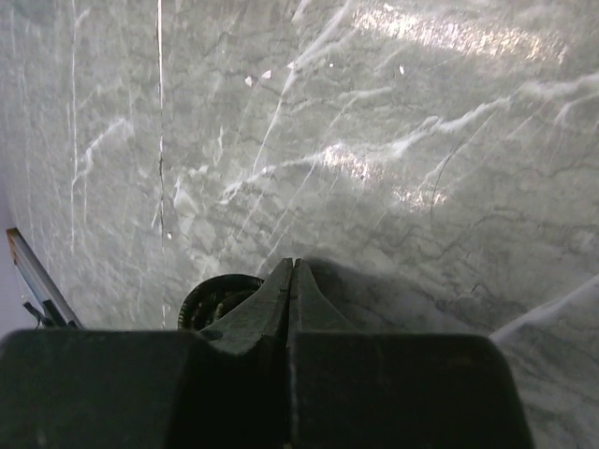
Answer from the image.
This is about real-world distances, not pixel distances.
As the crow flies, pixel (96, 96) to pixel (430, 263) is 247 millimetres.
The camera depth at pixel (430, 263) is 113 millimetres.
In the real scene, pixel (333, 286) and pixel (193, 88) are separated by 112 millimetres, point to point.
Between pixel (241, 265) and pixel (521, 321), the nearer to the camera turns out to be pixel (521, 321).
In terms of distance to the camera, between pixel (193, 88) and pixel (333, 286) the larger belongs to pixel (193, 88).
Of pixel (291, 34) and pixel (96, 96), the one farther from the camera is pixel (96, 96).
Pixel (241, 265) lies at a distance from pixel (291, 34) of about 107 millimetres.
